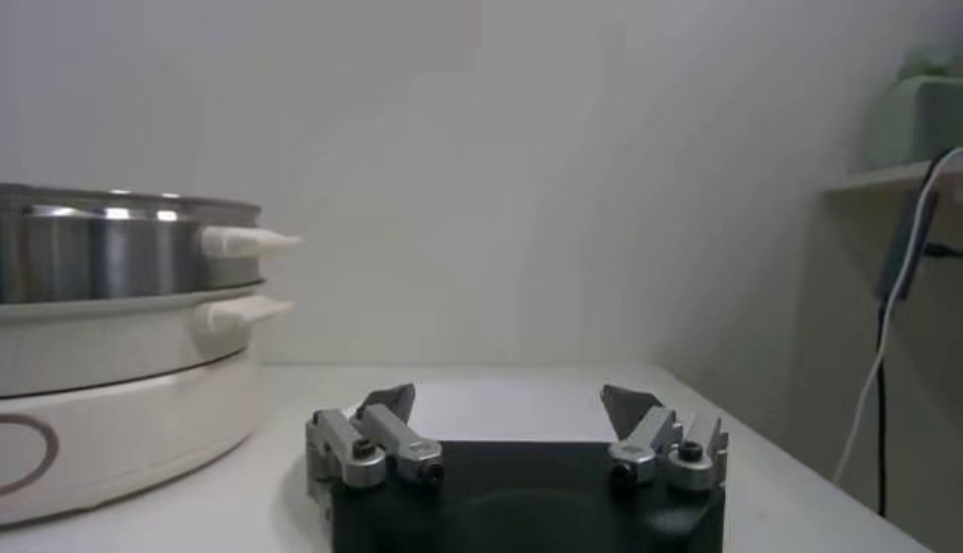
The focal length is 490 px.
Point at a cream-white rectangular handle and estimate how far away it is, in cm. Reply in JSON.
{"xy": [226, 316], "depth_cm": 37.7}
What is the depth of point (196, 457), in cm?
39.0
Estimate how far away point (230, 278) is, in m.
0.411
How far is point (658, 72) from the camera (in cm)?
72.8
